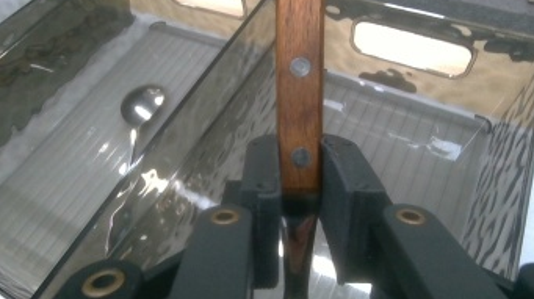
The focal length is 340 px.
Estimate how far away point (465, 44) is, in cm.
22.0
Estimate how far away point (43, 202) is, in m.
0.256
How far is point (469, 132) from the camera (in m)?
0.259
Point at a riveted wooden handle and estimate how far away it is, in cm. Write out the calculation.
Location: (303, 49)
Edge pixels: (277, 72), (321, 72)
Size in pixels = 321 - 277 = 44 px
Actual size ≈ 1.1 cm
Depth = focal length · actual size / size in pixels = 340 · 1.1 / 44 = 8.5 cm
